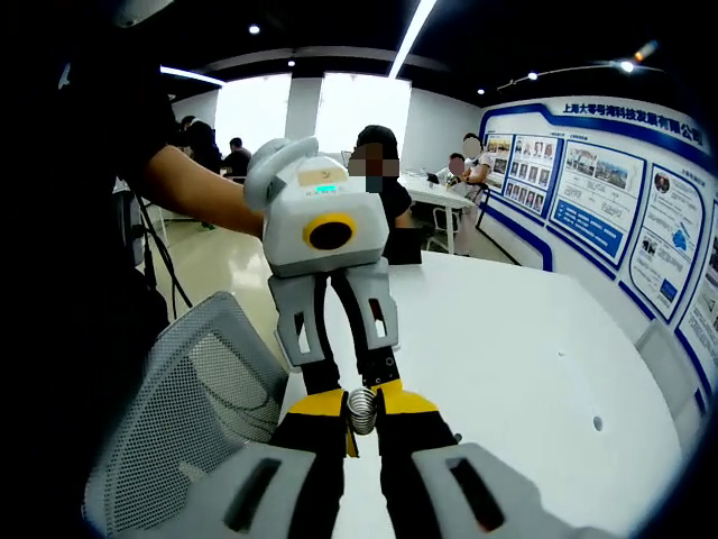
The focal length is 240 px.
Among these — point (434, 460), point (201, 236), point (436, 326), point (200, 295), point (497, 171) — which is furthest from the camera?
point (497, 171)

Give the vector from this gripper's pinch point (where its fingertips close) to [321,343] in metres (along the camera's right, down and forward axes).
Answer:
(-0.030, -0.021, 0.019)

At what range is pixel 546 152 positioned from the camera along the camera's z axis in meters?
1.99

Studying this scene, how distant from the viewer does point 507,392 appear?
323 mm

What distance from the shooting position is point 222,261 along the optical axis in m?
2.04

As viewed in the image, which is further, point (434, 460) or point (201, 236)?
point (201, 236)

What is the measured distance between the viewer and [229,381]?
0.24 metres

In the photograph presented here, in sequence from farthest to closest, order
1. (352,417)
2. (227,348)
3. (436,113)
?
(436,113)
(227,348)
(352,417)

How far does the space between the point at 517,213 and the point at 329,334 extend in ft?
11.22

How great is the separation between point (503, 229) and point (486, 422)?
360.0 centimetres

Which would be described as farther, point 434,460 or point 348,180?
point 348,180

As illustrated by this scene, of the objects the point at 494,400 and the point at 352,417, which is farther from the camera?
the point at 494,400

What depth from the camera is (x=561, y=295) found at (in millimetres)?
655

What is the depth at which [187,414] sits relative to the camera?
0.560 ft

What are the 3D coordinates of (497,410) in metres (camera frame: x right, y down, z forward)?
(0.216, 0.213, 0.292)

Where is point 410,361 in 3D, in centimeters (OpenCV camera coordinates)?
(7.9, 14.1, 37.8)

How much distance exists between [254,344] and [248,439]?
136 mm

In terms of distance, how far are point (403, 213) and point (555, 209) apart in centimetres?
232.3

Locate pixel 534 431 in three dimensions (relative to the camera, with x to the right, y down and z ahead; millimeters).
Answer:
(279, 250, 246)

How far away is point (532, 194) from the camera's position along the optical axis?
2.41 meters

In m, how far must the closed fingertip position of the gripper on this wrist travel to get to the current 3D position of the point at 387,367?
0.02

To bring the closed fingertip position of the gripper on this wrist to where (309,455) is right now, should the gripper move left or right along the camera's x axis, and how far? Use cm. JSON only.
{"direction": "left", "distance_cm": 1.9}

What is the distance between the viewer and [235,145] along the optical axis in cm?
297.6

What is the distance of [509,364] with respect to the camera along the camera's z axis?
0.38 m

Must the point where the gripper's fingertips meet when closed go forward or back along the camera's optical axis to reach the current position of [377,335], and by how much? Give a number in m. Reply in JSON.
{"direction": "forward", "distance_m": 0.024}

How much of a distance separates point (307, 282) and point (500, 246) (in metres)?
3.76
